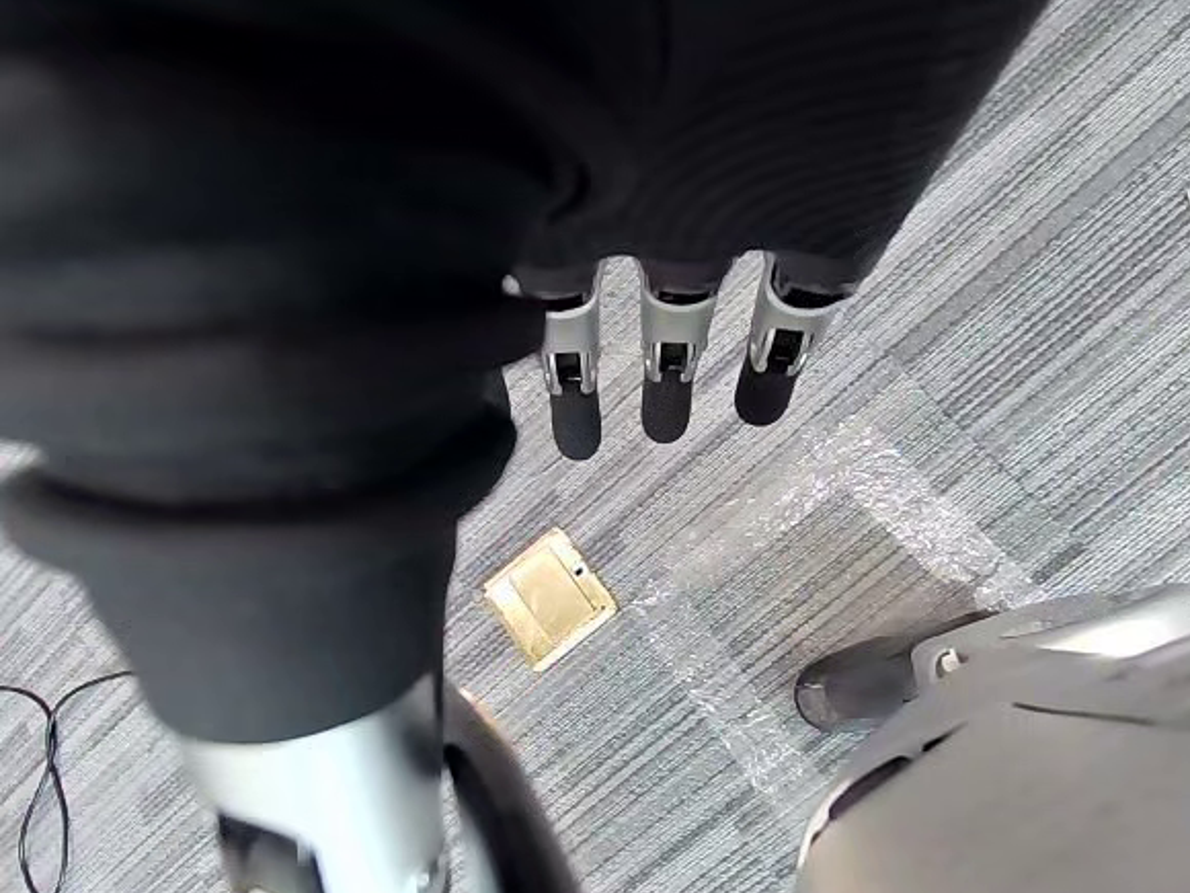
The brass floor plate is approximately 0.104 m in width.
